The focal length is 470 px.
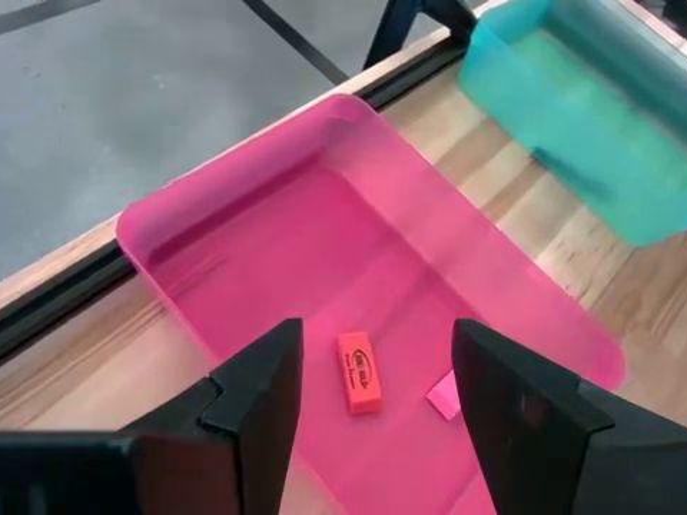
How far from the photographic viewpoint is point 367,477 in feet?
0.90

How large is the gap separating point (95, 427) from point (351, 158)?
247mm

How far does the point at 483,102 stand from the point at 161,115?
1250mm

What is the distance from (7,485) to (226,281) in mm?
279

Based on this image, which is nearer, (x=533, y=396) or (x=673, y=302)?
(x=533, y=396)

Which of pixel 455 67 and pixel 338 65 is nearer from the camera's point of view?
pixel 455 67

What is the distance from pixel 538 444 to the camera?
0.232ft

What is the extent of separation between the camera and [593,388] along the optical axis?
7.3 centimetres

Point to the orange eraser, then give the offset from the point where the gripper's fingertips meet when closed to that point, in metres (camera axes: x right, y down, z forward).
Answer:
(359,375), offset (0.000, 0.055, 0.186)

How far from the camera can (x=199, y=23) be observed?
5.442 feet

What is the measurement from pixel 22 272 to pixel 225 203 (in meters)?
0.13

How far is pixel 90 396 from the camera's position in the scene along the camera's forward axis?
0.26m

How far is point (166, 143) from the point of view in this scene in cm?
139.6

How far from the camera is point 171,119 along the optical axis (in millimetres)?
1440

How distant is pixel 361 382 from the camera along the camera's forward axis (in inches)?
11.57

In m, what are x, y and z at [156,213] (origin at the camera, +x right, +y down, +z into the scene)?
(-0.111, -0.026, 0.276)

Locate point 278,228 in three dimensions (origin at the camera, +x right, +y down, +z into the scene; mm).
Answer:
(-47, -21, 335)
